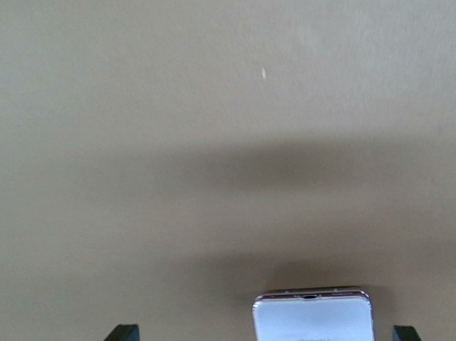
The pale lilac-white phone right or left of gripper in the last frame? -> right
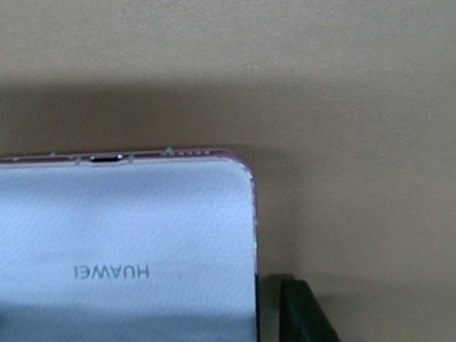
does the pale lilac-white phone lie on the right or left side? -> left
